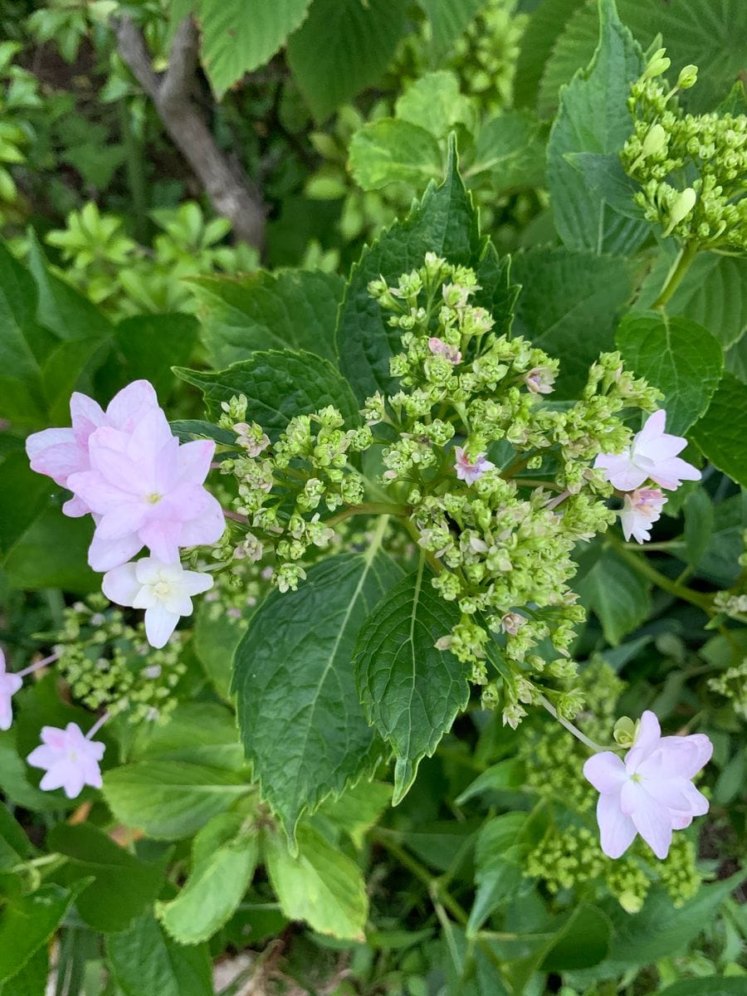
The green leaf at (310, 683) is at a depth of 28.4 centimetres.
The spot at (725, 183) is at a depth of 25.5 centimetres.
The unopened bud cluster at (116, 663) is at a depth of 33.6 centimetres.
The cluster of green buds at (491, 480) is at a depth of 22.8 centimetres.
